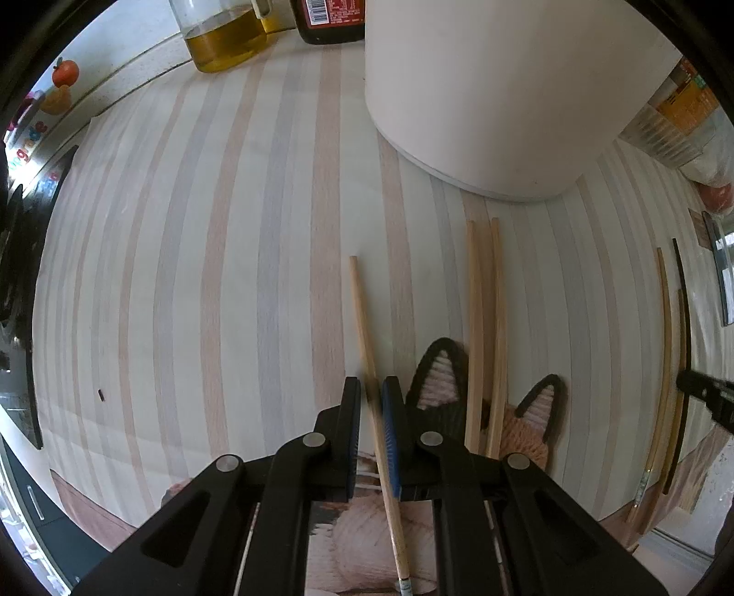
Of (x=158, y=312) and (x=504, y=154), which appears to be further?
(x=158, y=312)

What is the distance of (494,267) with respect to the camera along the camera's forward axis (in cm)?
13.3

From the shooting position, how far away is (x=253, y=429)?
123mm

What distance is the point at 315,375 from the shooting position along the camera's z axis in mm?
126

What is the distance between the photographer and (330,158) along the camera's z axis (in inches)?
5.58

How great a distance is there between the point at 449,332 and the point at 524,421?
0.208ft

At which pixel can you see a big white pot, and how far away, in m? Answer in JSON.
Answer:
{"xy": [481, 91], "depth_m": 0.073}

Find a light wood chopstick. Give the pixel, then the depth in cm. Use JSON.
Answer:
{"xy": [363, 320], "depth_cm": 12.8}

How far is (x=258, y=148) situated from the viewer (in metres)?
0.144

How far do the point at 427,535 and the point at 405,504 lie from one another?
0.086 feet

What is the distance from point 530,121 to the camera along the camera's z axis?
77 mm

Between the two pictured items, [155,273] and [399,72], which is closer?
[399,72]

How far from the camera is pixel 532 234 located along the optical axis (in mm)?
135

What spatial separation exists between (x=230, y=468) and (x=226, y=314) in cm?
9.0

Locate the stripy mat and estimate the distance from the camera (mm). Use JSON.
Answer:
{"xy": [183, 275], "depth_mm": 133}

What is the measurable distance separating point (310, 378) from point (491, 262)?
10.6cm

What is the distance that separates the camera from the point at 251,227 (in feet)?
0.448

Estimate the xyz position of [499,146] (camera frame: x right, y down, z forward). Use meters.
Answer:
(0.056, -0.071, 0.097)

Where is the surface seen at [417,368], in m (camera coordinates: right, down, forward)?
(0.022, 0.027, 0.126)

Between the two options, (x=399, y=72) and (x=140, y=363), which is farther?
(x=140, y=363)

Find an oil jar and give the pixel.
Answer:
(224, 31)

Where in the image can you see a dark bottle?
(330, 22)
